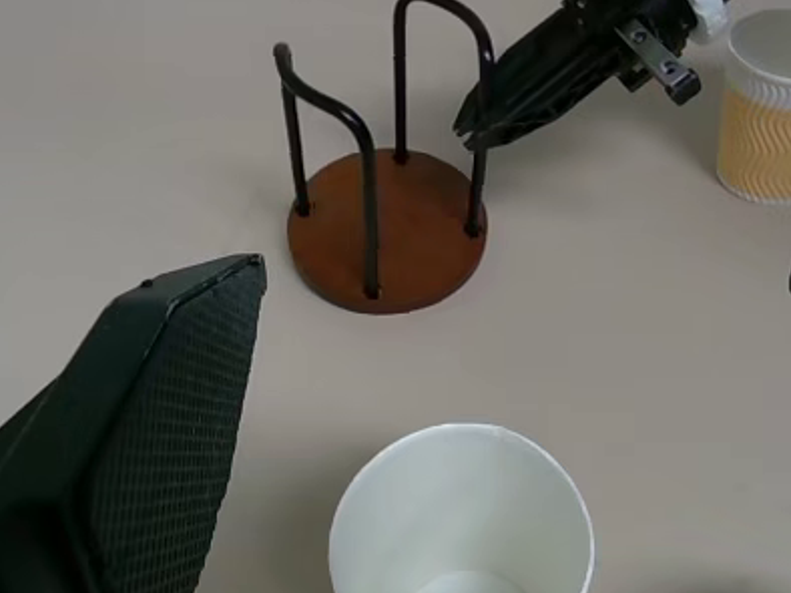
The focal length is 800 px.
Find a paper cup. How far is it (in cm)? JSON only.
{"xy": [462, 533], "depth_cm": 27.8}
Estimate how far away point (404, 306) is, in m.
0.368
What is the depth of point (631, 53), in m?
0.329
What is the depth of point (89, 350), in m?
0.070
